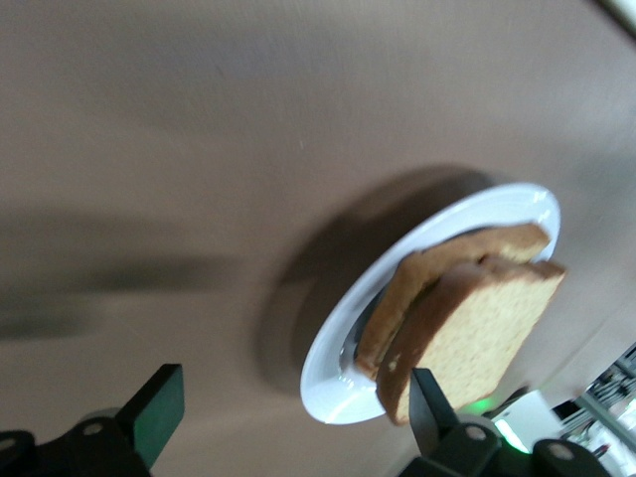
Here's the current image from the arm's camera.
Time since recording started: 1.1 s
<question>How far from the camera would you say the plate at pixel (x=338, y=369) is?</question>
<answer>25.5 cm.</answer>
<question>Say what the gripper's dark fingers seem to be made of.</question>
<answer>Black plastic or metal</answer>
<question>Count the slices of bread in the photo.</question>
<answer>There are two slices of bread.</answer>
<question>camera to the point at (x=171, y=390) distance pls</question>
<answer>14.0 cm.</answer>
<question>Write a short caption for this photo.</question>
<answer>A robot gripper reaches toward sliced bread on a white plate.</answer>
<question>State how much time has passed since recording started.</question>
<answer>1.1 s have passed since recording started.</answer>
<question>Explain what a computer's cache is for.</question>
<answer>A cache keeps frequently used data close at hand so it can be accessed faster.</answer>
